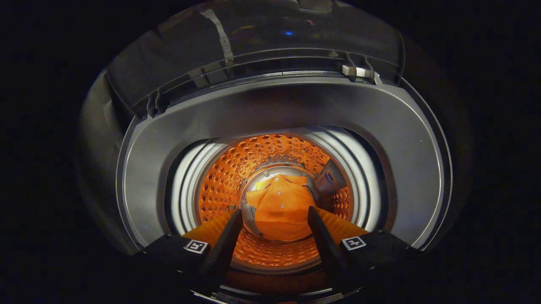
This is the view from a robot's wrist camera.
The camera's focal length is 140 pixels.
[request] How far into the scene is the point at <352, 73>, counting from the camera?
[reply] 86 mm.
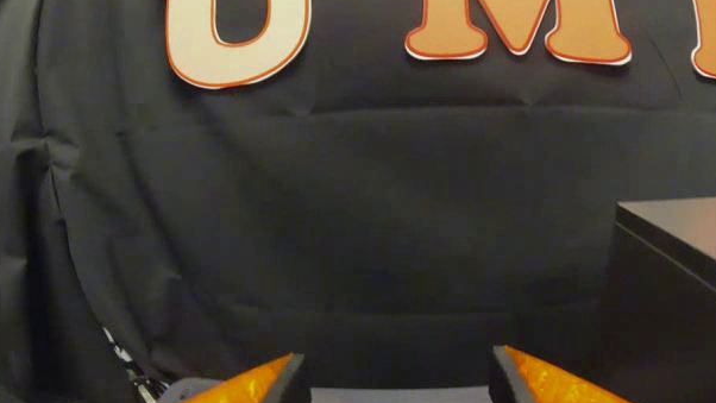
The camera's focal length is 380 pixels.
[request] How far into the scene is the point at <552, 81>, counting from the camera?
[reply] 359 mm.
